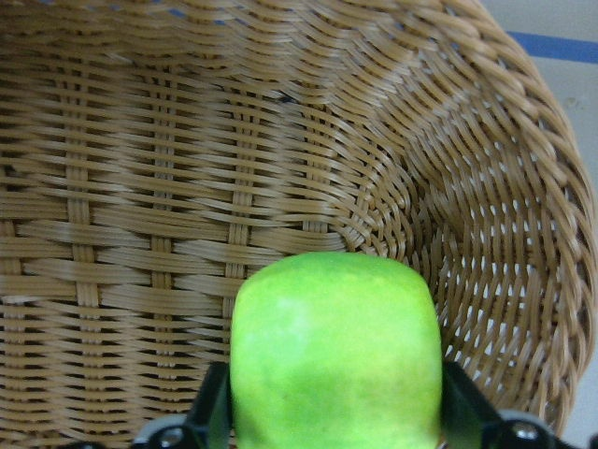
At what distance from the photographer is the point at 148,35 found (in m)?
0.162

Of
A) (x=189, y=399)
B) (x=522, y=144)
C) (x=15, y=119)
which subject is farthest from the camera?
(x=15, y=119)

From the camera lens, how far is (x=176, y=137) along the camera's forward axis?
18.2cm

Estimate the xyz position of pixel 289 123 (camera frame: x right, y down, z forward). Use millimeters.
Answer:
(-7, -43, 187)

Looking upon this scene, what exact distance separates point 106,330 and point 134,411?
1.56 inches

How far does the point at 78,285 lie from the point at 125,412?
6.3cm

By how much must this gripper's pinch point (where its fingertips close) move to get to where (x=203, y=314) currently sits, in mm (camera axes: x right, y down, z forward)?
(-56, -18, 34)

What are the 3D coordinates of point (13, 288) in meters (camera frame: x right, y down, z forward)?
(-0.121, 0.028, 0.178)

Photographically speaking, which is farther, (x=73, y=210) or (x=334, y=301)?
(x=73, y=210)

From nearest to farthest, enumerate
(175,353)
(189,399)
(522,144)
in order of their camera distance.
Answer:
1. (189,399)
2. (522,144)
3. (175,353)

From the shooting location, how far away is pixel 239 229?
188 millimetres

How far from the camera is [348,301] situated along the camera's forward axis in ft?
0.448

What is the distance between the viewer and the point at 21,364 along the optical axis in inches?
7.25

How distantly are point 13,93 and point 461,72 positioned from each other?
0.168m

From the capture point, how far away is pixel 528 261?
16.8 centimetres

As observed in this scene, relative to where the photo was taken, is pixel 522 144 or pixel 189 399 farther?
pixel 522 144

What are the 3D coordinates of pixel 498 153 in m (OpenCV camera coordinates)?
(0.072, -0.025, 0.159)

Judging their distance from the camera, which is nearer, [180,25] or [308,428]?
[308,428]

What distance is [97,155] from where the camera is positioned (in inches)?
6.93

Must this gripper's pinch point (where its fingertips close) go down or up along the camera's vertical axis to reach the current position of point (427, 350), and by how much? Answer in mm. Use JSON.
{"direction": "up", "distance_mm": 18}

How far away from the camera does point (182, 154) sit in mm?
182

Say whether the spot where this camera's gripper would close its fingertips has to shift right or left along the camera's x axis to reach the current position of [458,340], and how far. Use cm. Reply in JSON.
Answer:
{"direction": "right", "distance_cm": 5.8}

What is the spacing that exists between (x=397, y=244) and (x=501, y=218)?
0.153 ft

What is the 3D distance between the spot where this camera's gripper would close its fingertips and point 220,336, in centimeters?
6.1

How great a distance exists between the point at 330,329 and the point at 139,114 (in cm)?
11.6

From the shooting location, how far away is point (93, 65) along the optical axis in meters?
0.172

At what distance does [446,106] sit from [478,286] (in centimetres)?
7.9
